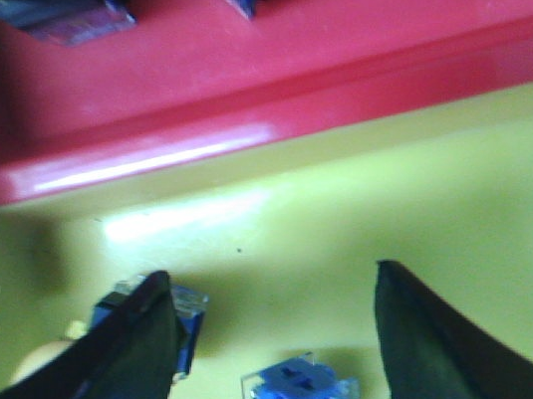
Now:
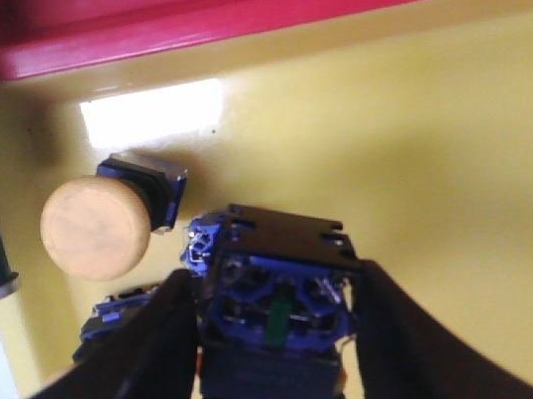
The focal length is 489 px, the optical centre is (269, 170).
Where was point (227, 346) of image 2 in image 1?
moved
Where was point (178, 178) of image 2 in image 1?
[193, 315]
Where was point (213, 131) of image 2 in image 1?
[239, 250]
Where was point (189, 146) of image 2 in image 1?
[212, 267]
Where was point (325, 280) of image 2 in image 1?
moved
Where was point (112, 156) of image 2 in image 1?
[117, 288]
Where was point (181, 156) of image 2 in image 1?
[204, 278]
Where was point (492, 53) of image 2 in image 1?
out of view
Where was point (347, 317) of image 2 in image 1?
on the gripper
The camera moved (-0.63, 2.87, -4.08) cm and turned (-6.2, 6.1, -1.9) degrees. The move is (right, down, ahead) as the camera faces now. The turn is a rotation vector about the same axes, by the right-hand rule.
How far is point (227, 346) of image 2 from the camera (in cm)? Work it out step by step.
Match in image 1: it moved, so can't triangulate
Depth ≈ 10.0 cm
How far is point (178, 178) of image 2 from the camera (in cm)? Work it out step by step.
Match in image 1: (193, 315)
Lens distortion: small
Without the rotation = (193, 315) rotated by (6.2, -6.1, 1.9) degrees = (137, 258)
Disparity in y = 258 - 178 = 80 px
Pixels from centre = 258 - 170 = 88 px
Depth = (focal length · move down - pixels from centre · move ahead) / disparity = (489 · 2.87 - 88 · (-4.08)) / 80 = (1403.43 - (-359.04)) / 80 = 1762.47 / 80 = 22.0 cm
